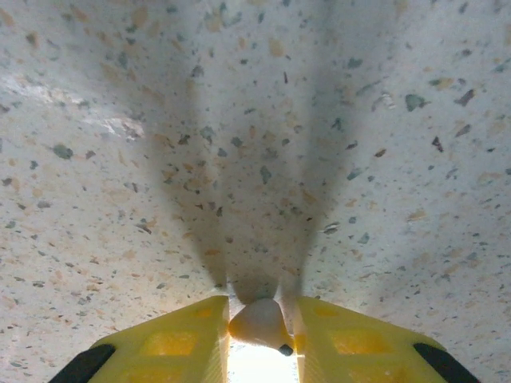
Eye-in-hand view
### How far am I from the small pale earbud at pixel (257, 321), measured at the fingertips (meters)? Format: JSON
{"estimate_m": 0.011}

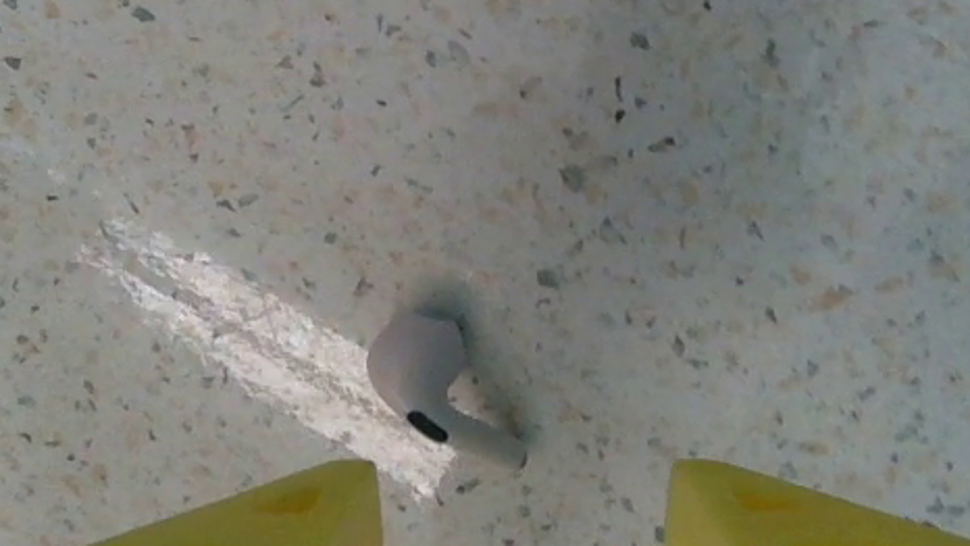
### How far am I from the bright scuff, measured at the fingertips (meters)? Format: JSON
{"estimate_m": 0.072}

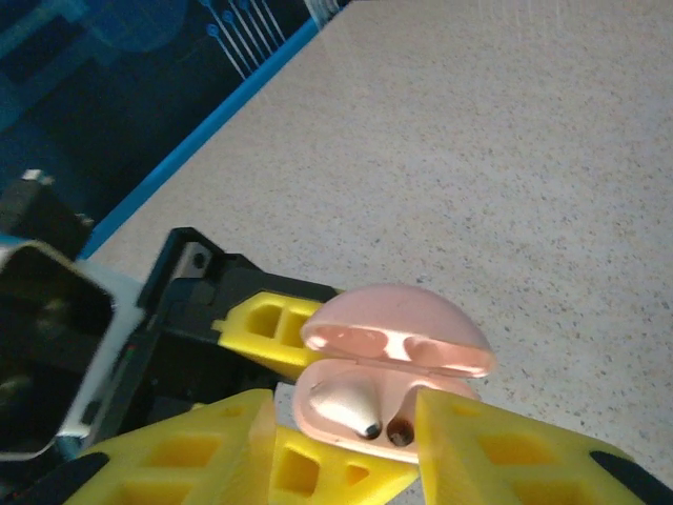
### How far am I from the open pink charging case at pixel (392, 346), measured at the fingertips (meters)? Format: JSON
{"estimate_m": 0.019}

